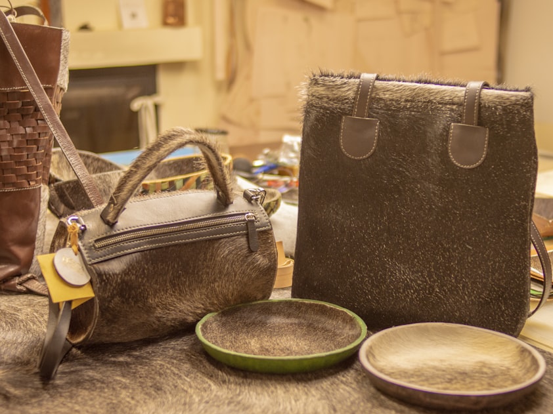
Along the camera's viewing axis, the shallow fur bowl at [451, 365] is 1.32 m out.
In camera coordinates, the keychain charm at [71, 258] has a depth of 1.33 m.
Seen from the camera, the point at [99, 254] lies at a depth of 1.32 m.
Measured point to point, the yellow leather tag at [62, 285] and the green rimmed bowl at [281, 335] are 0.29 m apart.
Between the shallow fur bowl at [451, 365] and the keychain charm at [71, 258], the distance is 0.49 m.
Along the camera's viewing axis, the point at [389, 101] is 1.42 m out.
